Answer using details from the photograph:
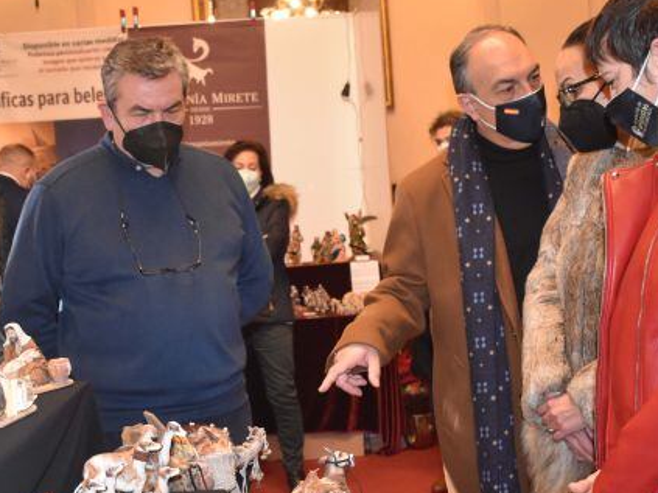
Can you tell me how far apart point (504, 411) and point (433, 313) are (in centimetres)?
31

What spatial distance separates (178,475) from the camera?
184 centimetres

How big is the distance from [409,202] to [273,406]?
9.19ft

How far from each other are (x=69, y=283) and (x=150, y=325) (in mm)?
242

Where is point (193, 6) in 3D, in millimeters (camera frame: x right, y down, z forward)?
(-1060, -1878, 8004)

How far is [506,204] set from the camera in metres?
2.49

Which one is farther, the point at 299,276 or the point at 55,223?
the point at 299,276

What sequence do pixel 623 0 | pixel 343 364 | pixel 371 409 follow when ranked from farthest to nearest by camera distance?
pixel 371 409 > pixel 343 364 > pixel 623 0

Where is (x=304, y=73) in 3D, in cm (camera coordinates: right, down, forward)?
(-18, -125, 737)

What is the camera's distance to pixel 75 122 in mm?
7057

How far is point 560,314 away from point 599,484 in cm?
56

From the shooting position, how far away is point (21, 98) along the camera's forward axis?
705 centimetres

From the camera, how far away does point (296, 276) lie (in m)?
6.00

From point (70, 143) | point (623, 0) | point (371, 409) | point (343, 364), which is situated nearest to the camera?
point (623, 0)

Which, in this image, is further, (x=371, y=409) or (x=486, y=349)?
(x=371, y=409)

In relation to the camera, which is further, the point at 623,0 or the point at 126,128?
the point at 126,128

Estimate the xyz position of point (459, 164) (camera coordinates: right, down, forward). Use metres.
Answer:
(0.32, -0.20, 2.49)

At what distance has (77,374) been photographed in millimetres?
2456

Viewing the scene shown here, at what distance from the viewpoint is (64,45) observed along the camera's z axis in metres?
7.01

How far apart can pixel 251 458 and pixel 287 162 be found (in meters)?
5.36

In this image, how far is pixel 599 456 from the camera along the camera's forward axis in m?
1.68

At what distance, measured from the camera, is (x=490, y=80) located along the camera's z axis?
2442mm

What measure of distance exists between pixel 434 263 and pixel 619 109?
93cm
